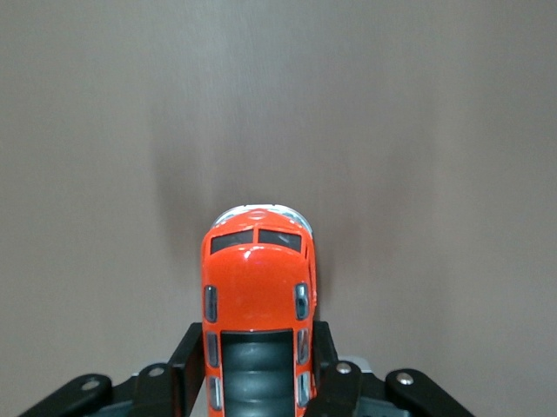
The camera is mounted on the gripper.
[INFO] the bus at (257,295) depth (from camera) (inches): 5
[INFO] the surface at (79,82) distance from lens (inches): 6
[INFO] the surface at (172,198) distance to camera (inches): 7
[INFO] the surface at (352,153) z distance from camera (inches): 7
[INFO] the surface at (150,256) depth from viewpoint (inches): 7
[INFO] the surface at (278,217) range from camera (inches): 6
